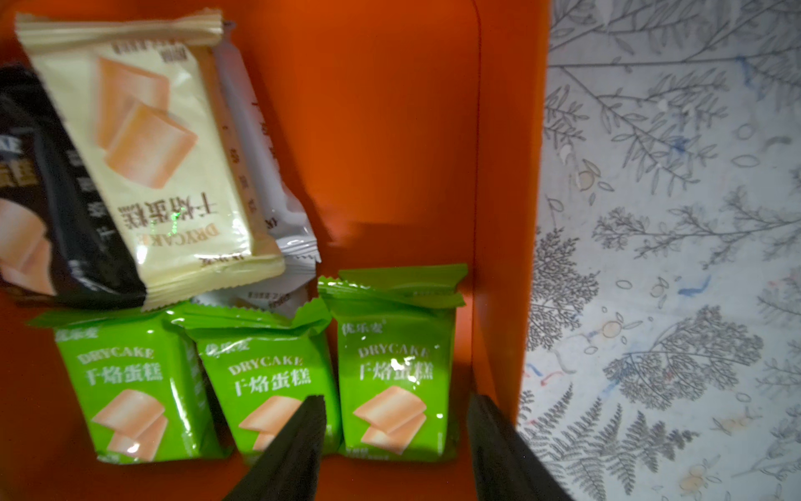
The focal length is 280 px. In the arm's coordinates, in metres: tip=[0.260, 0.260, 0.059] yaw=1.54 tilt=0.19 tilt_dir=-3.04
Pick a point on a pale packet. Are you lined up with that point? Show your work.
Pale packet: pixel (129, 77)
Going straight down, the gripper lands at: (399, 379)
Error right in the image: about -0.076 m
Error up in the image: about 0.096 m
Image right, in the arm's axes = (cos(yaw), sin(yaw)) = (cos(1.54), sin(1.54)) = (0.031, 1.000)
Image up, in the arm's axes = (-sin(yaw), cos(yaw)) = (-1.000, 0.031)
Move = error right * image right + error up * image up = -0.076 * (0.031, 1.000) + 0.096 * (-1.000, 0.031) = (-0.098, -0.073) m
New position = tip + move = (0.260, 0.260) + (-0.098, -0.073) = (0.162, 0.187) m
Distance to move = sqrt((-0.098)^2 + (-0.073)^2) = 0.122 m
Lined up (within 0.02 m)? 0.122 >= 0.02, so no
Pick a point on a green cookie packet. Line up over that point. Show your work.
Green cookie packet: pixel (393, 307)
Going straight down, the gripper lands at: (399, 379)
Error right in the image: about -0.003 m
Error up in the image: about 0.027 m
Image right, in the arm's axes = (cos(yaw), sin(yaw)) = (cos(1.54), sin(1.54)) = (0.031, 1.000)
Image up, in the arm's axes = (-sin(yaw), cos(yaw)) = (-1.000, 0.031)
Move = error right * image right + error up * image up = -0.003 * (0.031, 1.000) + 0.027 * (-1.000, 0.031) = (-0.027, -0.002) m
New position = tip + move = (0.260, 0.260) + (-0.027, -0.002) = (0.233, 0.258) m
Distance to move = sqrt((-0.027)^2 + (-0.002)^2) = 0.027 m
Lined up to begin with (within 0.02 m)? 0.027 >= 0.02, so no
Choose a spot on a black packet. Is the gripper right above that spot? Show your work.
Black packet: pixel (65, 256)
Going straight down, the gripper lands at: (399, 379)
Error right in the image: about -0.113 m
Error up in the image: about 0.046 m
Image right, in the arm's axes = (cos(yaw), sin(yaw)) = (cos(1.54), sin(1.54)) = (0.031, 1.000)
Image up, in the arm's axes = (-sin(yaw), cos(yaw)) = (-1.000, 0.031)
Move = error right * image right + error up * image up = -0.113 * (0.031, 1.000) + 0.046 * (-1.000, 0.031) = (-0.050, -0.112) m
New position = tip + move = (0.260, 0.260) + (-0.050, -0.112) = (0.210, 0.148) m
Distance to move = sqrt((-0.050)^2 + (-0.112)^2) = 0.123 m
Lined up (within 0.02 m)? 0.123 >= 0.02, so no
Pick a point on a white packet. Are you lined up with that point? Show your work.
White packet: pixel (276, 294)
Going straight down, the gripper lands at: (399, 379)
Error right in the image: about -0.049 m
Error up in the image: about 0.028 m
Image right, in the arm's axes = (cos(yaw), sin(yaw)) = (cos(1.54), sin(1.54)) = (0.031, 1.000)
Image up, in the arm's axes = (-sin(yaw), cos(yaw)) = (-1.000, 0.031)
Move = error right * image right + error up * image up = -0.049 * (0.031, 1.000) + 0.028 * (-1.000, 0.031) = (-0.030, -0.048) m
New position = tip + move = (0.260, 0.260) + (-0.030, -0.048) = (0.230, 0.212) m
Distance to move = sqrt((-0.030)^2 + (-0.048)^2) = 0.057 m
Lined up (within 0.02 m)? 0.057 >= 0.02, so no
